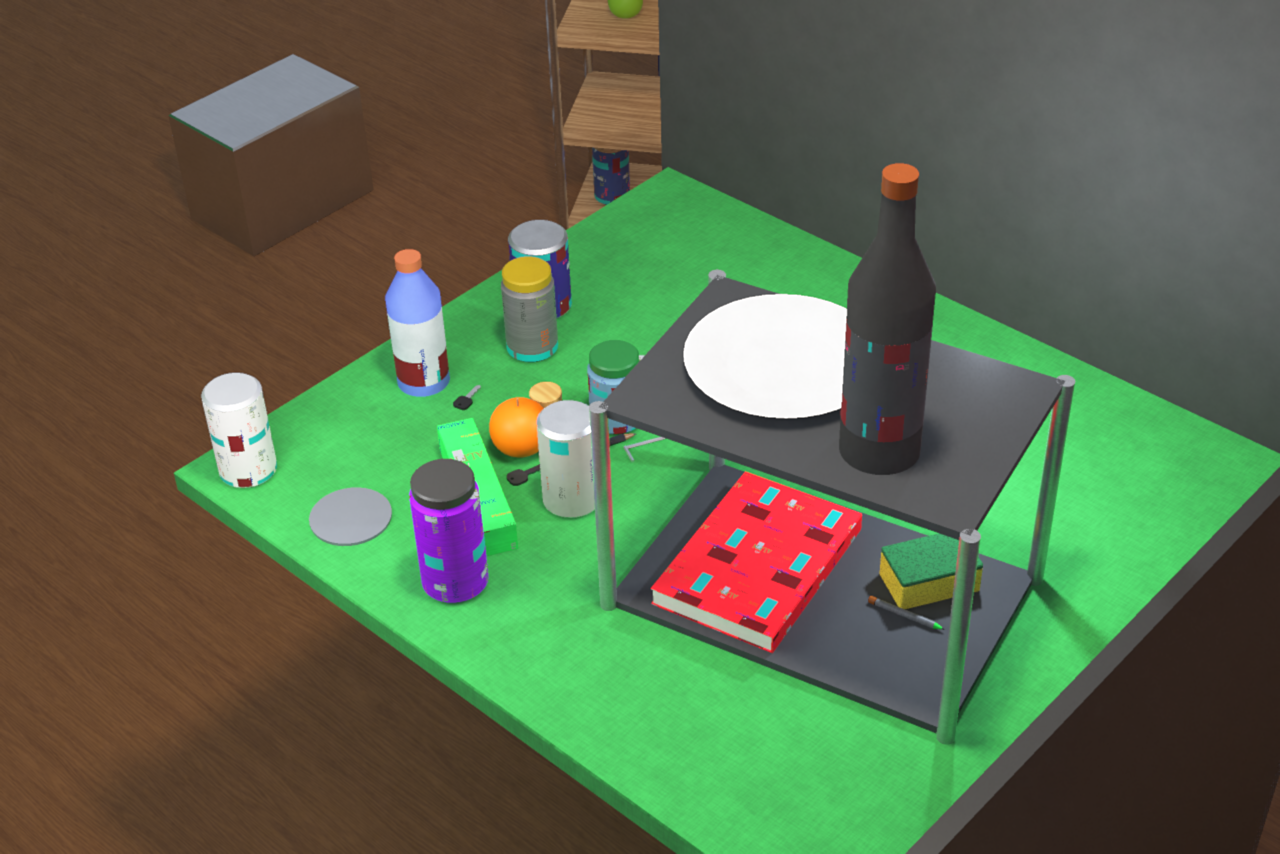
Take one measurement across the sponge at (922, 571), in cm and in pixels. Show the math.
Actual size ≈ 6.9 cm
Edge pixels: (915, 539), (930, 602)
Size in pixels = √((930 − 915)² + (602 − 539)²) = 65 px
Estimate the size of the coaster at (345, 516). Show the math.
Actual size ≈ 9.2 cm
Edge pixels: (309, 516), (391, 516)
Size in pixels = 391 − 309 = 82 px
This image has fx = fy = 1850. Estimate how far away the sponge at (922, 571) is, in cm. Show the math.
Depth = focal length × actual size / size in pixels = 1850 × 6.9 / 65 = 196.4 cm
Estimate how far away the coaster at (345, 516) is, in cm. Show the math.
Depth = focal length × actual size / size in pixels = 1850 × 9.2 / 82 = 207.6 cm
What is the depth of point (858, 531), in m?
2.01
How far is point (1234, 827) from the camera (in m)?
2.33
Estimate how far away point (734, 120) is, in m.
2.46
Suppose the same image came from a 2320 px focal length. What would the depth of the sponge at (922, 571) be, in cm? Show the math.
Depth = focal length × actual size / size in pixels = 2320 × 6.9 / 65 = 246.3 cm
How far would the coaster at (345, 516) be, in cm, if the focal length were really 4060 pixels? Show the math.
Depth = focal length × actual size / size in pixels = 4060 × 9.2 / 82 = 455.5 cm
